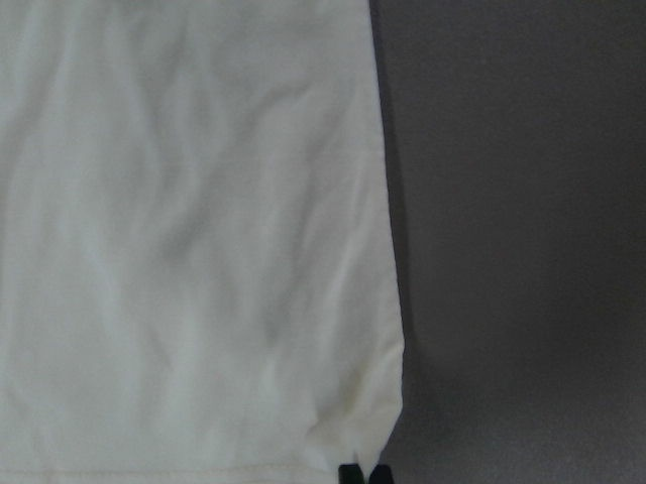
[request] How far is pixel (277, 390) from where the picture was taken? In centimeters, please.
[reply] It's about 17.2 cm away.
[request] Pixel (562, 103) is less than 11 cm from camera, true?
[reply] No.
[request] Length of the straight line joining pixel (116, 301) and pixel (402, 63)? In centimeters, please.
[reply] About 13.3 cm.
